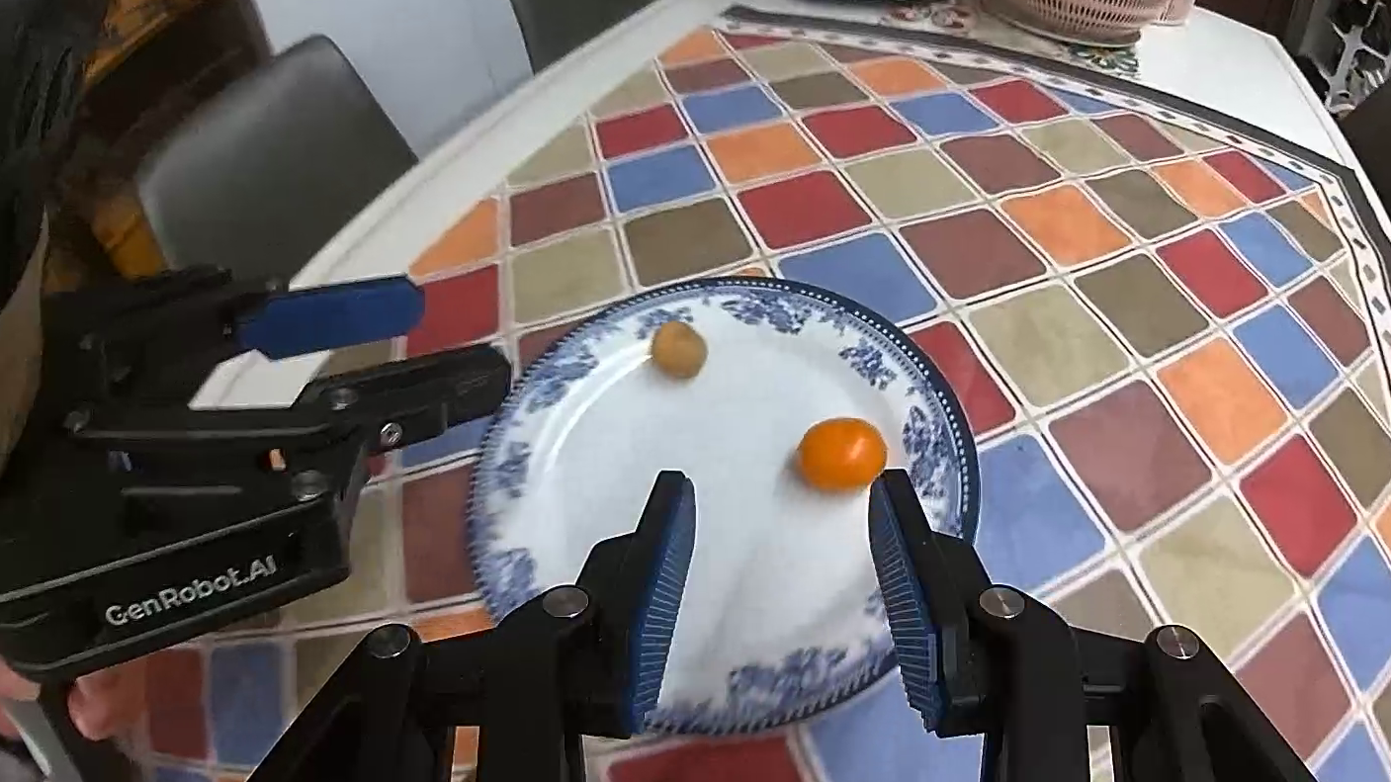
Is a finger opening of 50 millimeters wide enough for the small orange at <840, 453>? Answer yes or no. Yes.
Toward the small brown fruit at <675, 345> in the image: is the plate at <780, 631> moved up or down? Up.
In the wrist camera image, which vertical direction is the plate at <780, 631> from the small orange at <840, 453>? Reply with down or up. Down.
